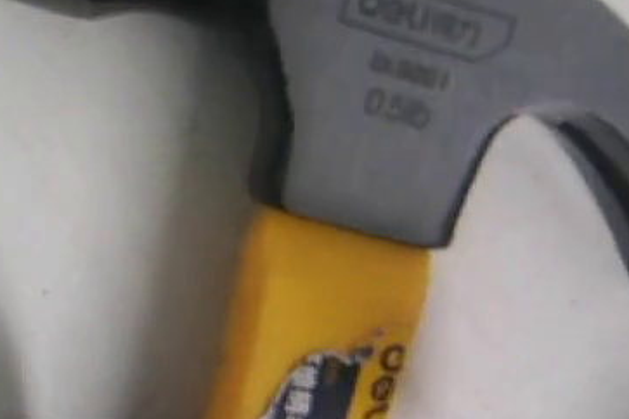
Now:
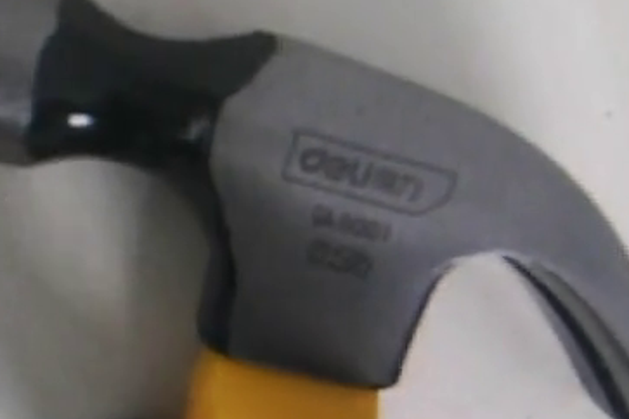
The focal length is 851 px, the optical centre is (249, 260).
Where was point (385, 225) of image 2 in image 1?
[443, 73]
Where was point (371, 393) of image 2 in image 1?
[424, 254]
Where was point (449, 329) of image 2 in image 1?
[497, 206]
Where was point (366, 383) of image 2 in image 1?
[419, 243]
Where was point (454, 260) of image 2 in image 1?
[512, 111]
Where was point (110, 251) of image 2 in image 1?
[160, 120]
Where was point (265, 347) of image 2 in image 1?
[320, 200]
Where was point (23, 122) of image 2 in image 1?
out of view
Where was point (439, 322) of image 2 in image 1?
[486, 199]
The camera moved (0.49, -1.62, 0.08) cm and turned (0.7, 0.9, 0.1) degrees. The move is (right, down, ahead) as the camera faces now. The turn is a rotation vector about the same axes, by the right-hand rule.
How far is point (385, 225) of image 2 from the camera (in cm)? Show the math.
Same point in image 1: (443, 73)
Lens distortion: small
Without the rotation = (443, 73) rotated by (-0.7, -0.9, -0.1) degrees = (428, 84)
Parallax in y = 84 - 225 = -141 px
Pixels from centre = 84 - 260 = -176 px
Depth = (focal length * move down - pixels from centre * move ahead) / parallax = (851 * (-1.62) - (-176) * 0.08) / (-141) = (-1378.62 - (-14.08)) / (-141) = -1364.54 / (-141) = 9.7 cm
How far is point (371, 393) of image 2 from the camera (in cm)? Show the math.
Same point in image 1: (424, 254)
Lens distortion: small
Without the rotation = (424, 254) rotated by (-0.7, -0.9, -0.1) degrees = (410, 264)
Parallax in y = 264 - 393 = -129 px
Pixels from centre = 264 - 260 = 4 px
Depth = (focal length * move down - pixels from centre * move ahead) / parallax = (851 * (-1.62) - 4 * 0.08) / (-129) = (-1378.62 - 0.32) / (-129) = -1378.94 / (-129) = 10.7 cm
